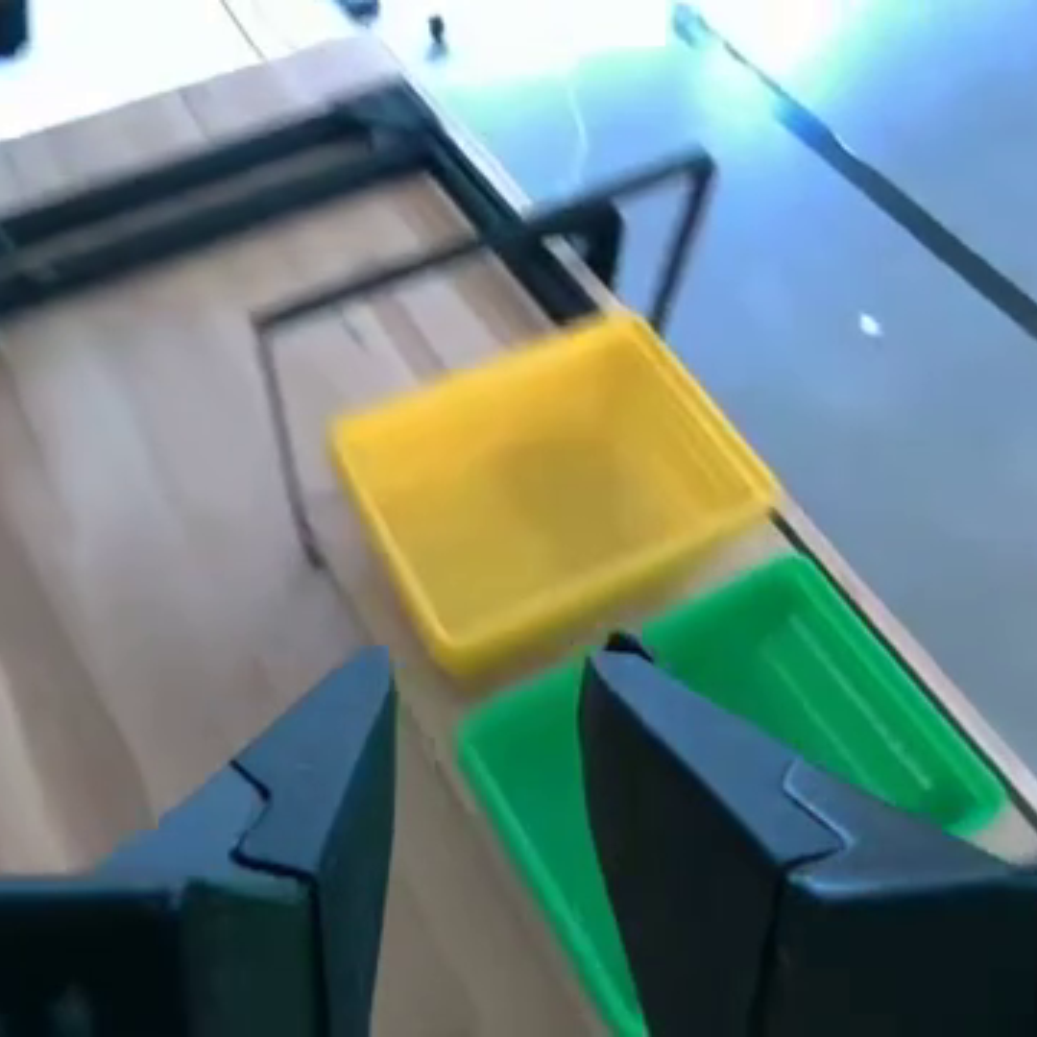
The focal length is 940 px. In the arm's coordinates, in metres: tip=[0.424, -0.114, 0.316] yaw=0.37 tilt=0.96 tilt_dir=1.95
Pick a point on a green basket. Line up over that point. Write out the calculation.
Green basket: pixel (825, 672)
Spot straight below the gripper: (444, 1018)
Gap right in the picture ≈ 0.148 m
Gap up in the picture ≈ 0.109 m
Picture right, in the arm's axes = (cos(yaw), sin(yaw)) = (cos(0.37), sin(0.37)) = (0.932, 0.362)
Picture up, in the arm's axes = (-sin(yaw), cos(yaw)) = (-0.362, 0.932)
Move = gap right × picture right + gap up × picture up = 0.148 × (0.932, 0.362) + 0.109 × (-0.362, 0.932) = (0.098, 0.155) m
Target = tip + move = (0.424, -0.114) + (0.098, 0.155) = (0.522, 0.041) m
Length of the move = √(0.098² + 0.155²) = 0.183 m
Lined up already (within 0.02 m)? 0.183 ≥ 0.02, so no
